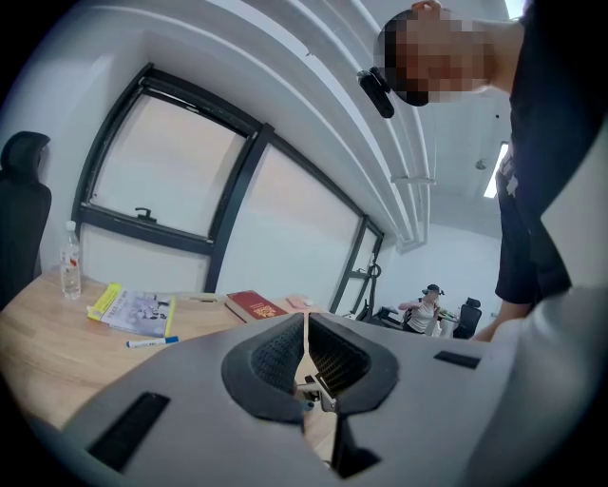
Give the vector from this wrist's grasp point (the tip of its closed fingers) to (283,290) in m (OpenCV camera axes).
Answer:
(-0.207, 0.414, 1.239)

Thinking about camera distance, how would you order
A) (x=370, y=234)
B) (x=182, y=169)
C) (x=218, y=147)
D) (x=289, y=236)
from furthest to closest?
1. (x=370, y=234)
2. (x=289, y=236)
3. (x=218, y=147)
4. (x=182, y=169)

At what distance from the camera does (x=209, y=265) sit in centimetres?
80.6

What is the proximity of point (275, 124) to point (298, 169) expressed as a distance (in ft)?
1.41

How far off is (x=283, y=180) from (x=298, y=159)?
0.747ft

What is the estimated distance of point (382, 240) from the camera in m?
2.63

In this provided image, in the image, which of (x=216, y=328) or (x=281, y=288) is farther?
(x=281, y=288)

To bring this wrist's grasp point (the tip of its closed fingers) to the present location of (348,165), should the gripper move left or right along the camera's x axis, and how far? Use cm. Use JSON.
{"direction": "right", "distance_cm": 37.1}

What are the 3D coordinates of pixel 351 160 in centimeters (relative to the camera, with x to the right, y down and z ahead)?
(40.2, -70.5, 109.8)

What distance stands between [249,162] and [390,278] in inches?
133.90

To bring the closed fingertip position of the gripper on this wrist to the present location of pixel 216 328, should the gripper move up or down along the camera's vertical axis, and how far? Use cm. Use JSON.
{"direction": "down", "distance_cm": 24.7}

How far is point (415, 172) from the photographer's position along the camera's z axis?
39.81 inches

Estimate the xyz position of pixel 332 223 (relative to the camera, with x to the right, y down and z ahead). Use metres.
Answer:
(0.336, -0.227, 1.638)

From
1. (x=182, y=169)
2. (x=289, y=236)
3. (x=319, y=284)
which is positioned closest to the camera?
(x=182, y=169)

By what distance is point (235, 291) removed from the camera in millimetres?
1017

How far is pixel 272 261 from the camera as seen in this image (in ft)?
3.92

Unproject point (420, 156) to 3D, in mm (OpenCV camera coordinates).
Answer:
(896, -664, 826)

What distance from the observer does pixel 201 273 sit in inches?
33.21

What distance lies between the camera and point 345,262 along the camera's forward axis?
200.4cm

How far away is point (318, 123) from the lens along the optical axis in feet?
2.53

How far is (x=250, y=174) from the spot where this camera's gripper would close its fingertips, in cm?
95.2

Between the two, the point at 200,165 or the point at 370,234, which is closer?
the point at 200,165

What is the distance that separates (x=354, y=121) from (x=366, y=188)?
2.352 feet

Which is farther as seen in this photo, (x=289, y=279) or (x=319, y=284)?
(x=319, y=284)

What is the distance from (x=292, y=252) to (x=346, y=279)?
109.1 cm

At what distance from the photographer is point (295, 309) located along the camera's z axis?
78.0 centimetres

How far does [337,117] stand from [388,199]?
1250mm
